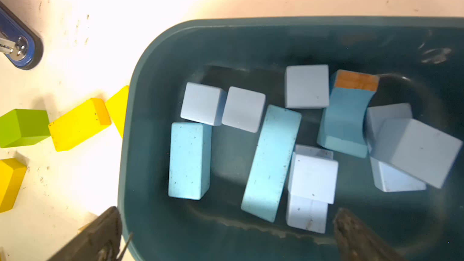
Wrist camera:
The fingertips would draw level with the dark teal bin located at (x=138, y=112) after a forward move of 67 mm.
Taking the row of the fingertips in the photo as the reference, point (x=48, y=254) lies below it.
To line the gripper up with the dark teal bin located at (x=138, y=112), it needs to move 66 mm left.
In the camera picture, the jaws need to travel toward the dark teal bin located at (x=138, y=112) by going up.
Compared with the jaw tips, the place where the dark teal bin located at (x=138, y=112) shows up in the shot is higher.
